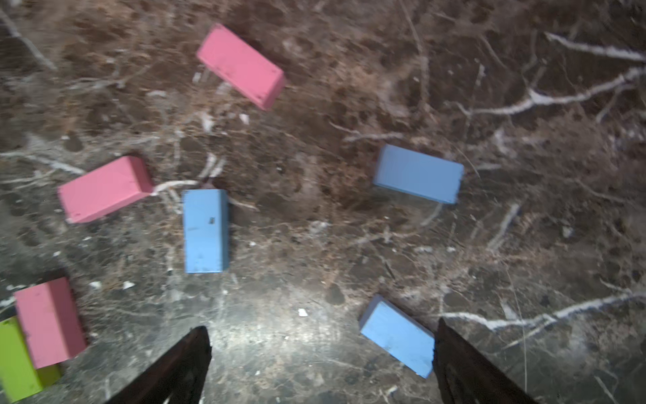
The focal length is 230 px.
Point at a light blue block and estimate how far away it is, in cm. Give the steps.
Pixel: (205, 202)
Opposite edges: (184, 231), (228, 230)
Span in pixels = √((228 − 184)² + (231 − 230)²) = 44 px
Physical span ≈ 3.2 cm
Distance = focal length × physical span ÷ span in pixels = 230 × 3.2 ÷ 44 = 16.7 cm
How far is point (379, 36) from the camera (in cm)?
18.0
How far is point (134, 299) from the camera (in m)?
0.190
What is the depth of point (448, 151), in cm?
18.3
